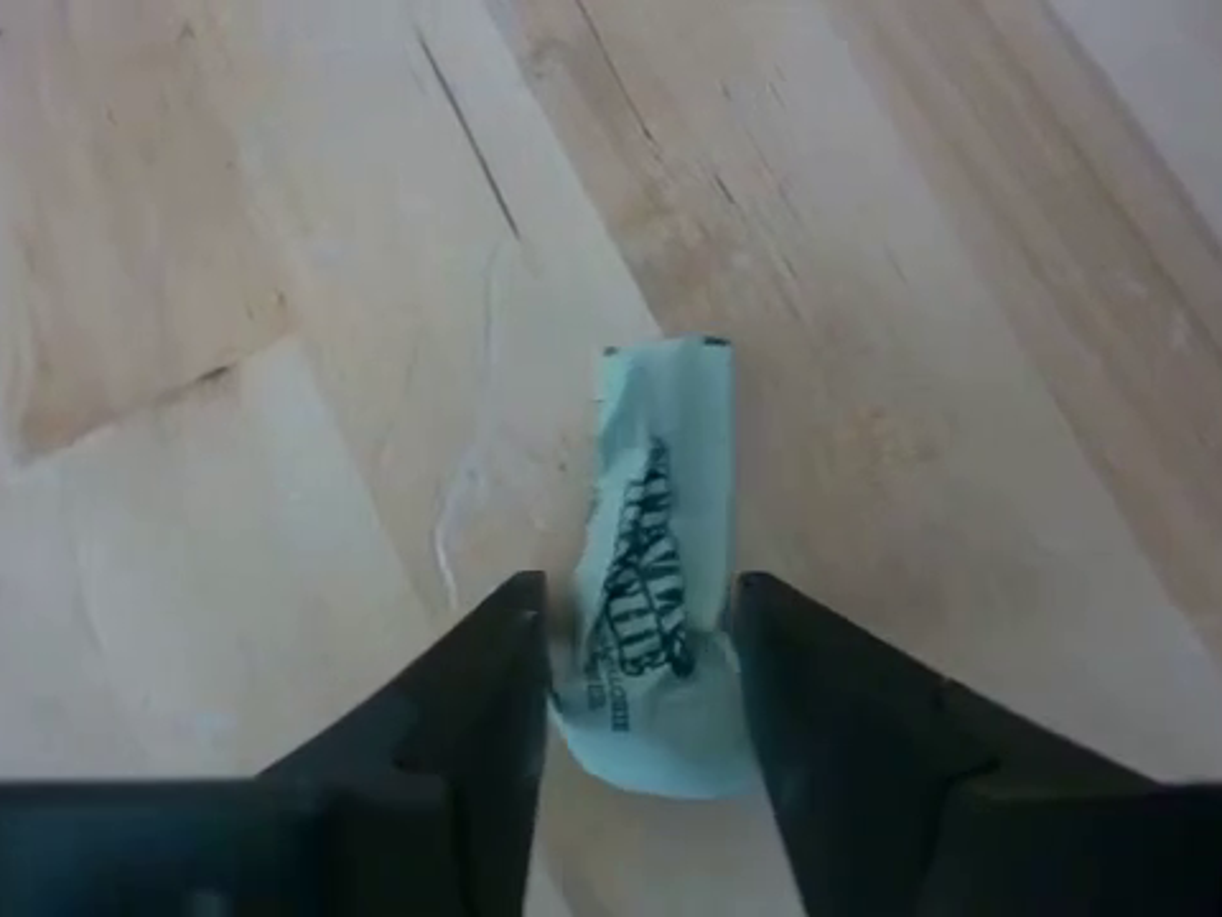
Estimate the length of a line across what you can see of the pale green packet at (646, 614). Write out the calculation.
True size ≈ 5.5 cm
Edge pixels: (633, 348), (655, 793)
Size in the image = √((655 − 633)² + (793 − 348)²) = 446 px
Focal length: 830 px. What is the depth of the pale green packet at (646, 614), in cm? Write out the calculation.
Depth = focal length × true size ÷ size in the image = 830 × 5.5 ÷ 446 = 10.2 cm
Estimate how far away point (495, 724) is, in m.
0.069
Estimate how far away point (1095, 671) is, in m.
0.105
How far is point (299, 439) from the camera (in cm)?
11.2
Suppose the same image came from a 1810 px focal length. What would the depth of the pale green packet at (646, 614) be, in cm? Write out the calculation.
Depth = focal length × true size ÷ size in the image = 1810 × 5.5 ÷ 446 = 22.3 cm
